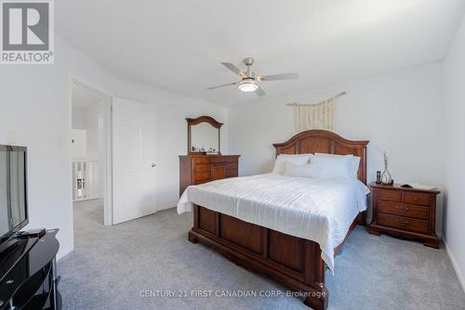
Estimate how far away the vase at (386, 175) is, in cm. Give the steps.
Edge pixels: (387, 168), (387, 184)
True size: about 25.6 cm
Apparent size = 184 - 168 = 16 px
Focal length: about 200 px
Distance from the camera = focal length * true size / apparent size = 200 * 25.6 / 16 = 320.0 cm
